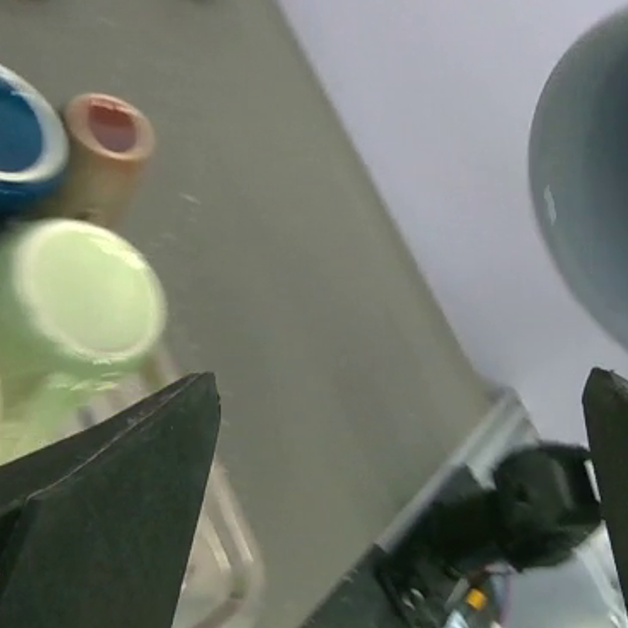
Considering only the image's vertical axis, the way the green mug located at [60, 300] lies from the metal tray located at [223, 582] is up.
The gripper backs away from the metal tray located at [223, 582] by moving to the right.
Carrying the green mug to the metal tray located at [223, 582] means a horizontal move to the right in the frame.
